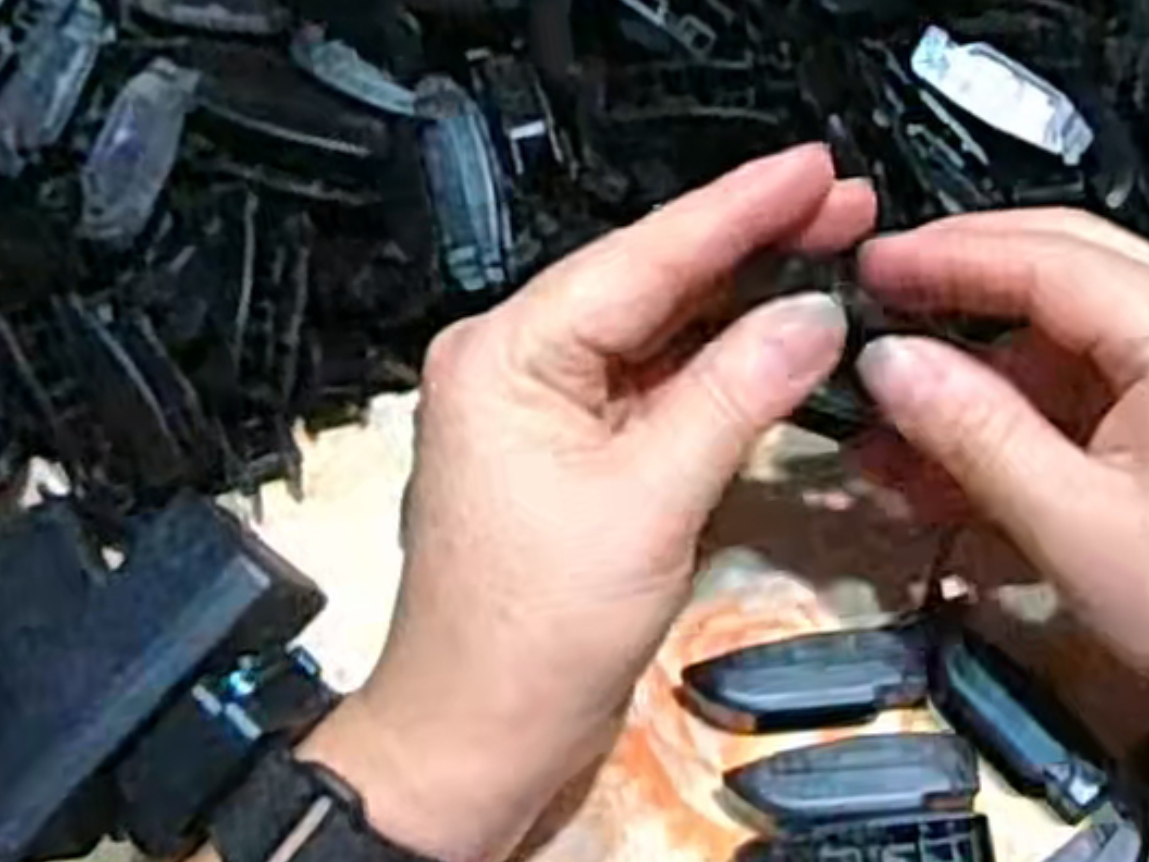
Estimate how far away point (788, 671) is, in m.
0.36
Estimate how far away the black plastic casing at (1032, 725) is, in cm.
35.7
